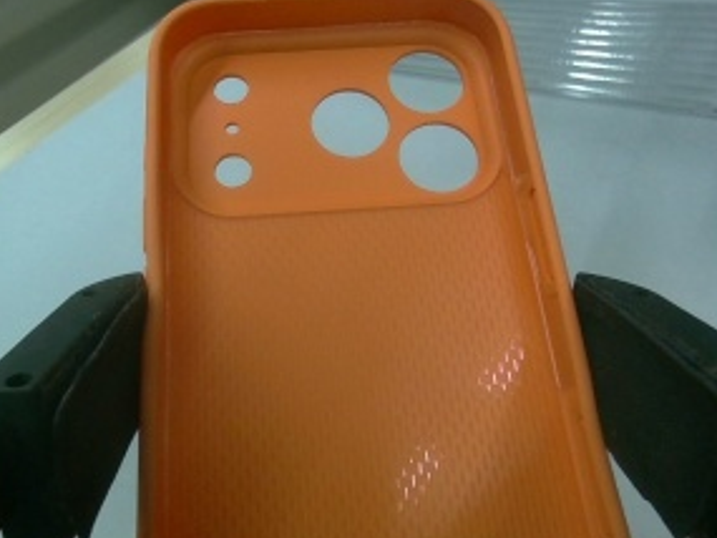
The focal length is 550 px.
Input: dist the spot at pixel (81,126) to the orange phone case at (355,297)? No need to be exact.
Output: I'd say 331 mm.
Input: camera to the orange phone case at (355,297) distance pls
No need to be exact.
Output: Somewhere near 91 mm.
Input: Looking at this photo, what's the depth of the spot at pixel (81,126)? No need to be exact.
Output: It's roughly 347 mm from the lens.
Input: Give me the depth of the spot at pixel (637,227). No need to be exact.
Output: The depth is 213 mm.
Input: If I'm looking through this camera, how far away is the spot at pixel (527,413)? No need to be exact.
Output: About 88 mm from the camera.
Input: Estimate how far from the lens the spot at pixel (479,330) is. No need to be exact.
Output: Looks like 91 mm.
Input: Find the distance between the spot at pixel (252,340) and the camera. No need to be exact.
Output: The camera is 87 mm from the spot at pixel (252,340).
